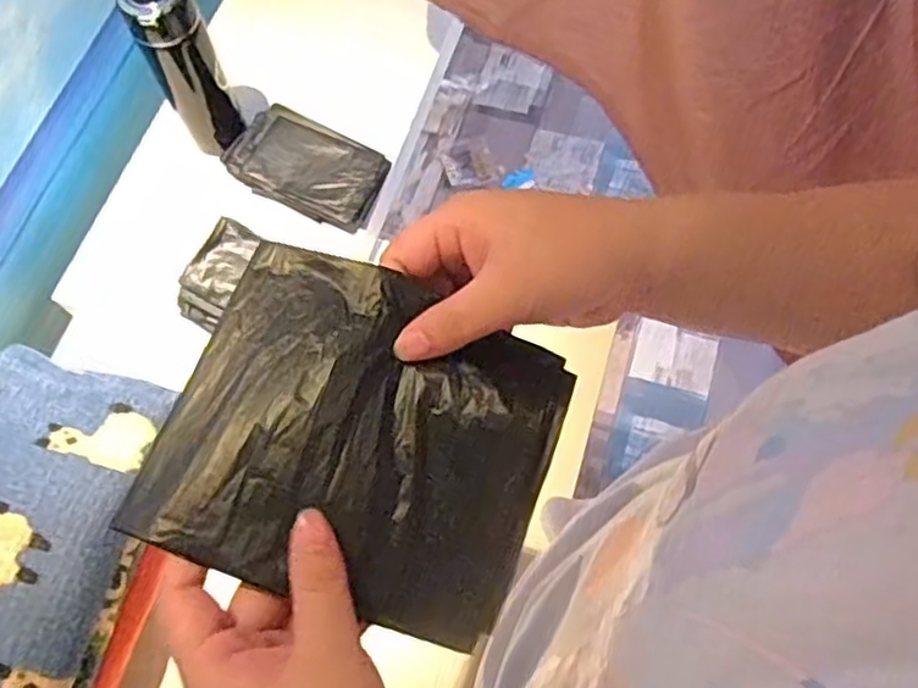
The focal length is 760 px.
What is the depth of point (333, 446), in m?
0.325
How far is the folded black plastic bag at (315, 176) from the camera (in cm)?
87.3
